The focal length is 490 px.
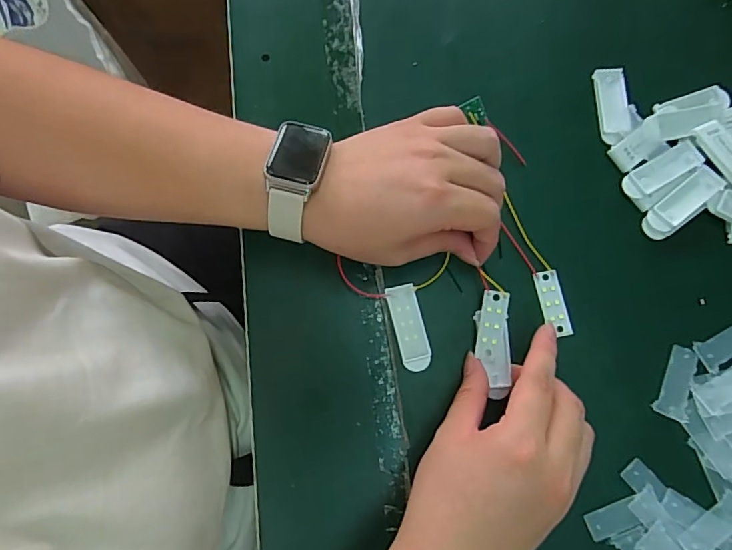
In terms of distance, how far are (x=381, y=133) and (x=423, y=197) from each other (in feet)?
0.199

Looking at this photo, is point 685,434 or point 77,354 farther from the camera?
point 685,434

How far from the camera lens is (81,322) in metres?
0.263

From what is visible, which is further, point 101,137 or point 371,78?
point 371,78

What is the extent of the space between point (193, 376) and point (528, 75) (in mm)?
324

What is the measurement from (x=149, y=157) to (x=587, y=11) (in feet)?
1.119

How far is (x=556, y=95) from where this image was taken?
372 mm

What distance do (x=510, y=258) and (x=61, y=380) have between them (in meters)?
0.275

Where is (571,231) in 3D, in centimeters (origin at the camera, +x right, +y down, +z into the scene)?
(14.7, -3.1, 35.0)

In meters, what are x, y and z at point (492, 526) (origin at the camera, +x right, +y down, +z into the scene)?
(0.064, 0.127, 0.247)

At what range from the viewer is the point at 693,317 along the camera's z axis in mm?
337

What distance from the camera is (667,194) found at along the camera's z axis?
13.56 inches

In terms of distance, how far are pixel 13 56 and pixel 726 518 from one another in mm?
507

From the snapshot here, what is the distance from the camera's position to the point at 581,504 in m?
0.318

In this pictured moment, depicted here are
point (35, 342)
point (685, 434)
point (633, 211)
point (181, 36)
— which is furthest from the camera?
point (181, 36)

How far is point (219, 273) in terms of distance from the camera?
18.43 inches

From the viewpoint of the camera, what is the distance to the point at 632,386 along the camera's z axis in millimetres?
328

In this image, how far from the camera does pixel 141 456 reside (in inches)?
10.11

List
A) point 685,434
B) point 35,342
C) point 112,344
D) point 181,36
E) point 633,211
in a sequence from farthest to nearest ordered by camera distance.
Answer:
point 181,36 → point 633,211 → point 685,434 → point 112,344 → point 35,342

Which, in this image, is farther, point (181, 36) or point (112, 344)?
point (181, 36)

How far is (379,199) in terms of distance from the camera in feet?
0.892

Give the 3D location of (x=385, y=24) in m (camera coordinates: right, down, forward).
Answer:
(0.015, -0.198, 0.389)

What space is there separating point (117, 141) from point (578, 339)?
1.029 feet
